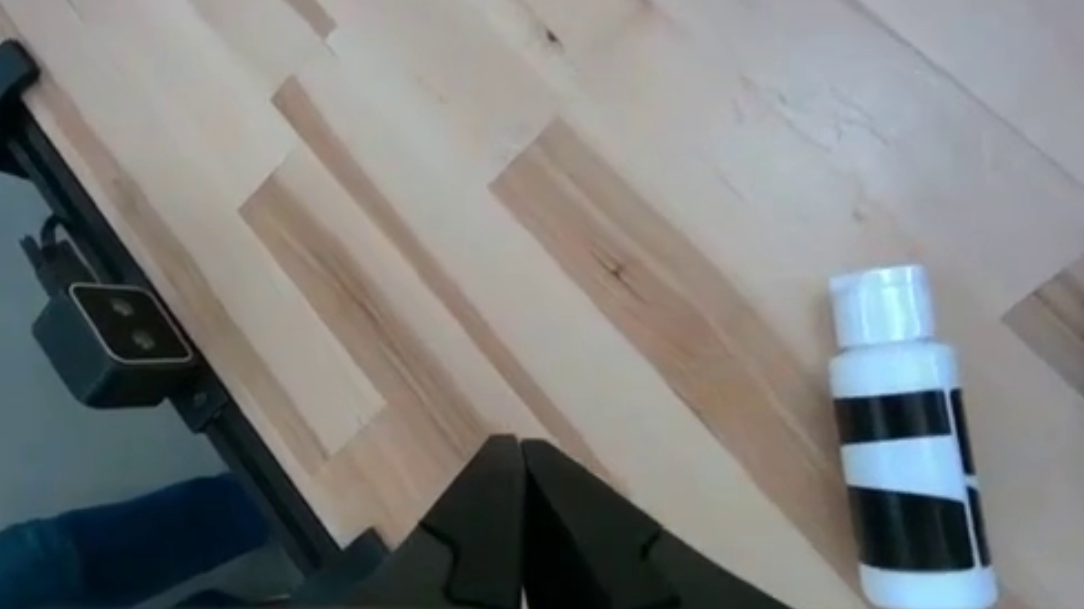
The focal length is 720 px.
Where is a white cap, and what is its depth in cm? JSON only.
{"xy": [880, 294], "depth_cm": 20.9}
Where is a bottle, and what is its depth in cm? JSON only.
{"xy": [905, 447], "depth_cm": 20.2}
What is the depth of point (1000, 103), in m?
0.226
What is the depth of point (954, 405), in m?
0.201
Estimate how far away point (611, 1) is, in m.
0.268
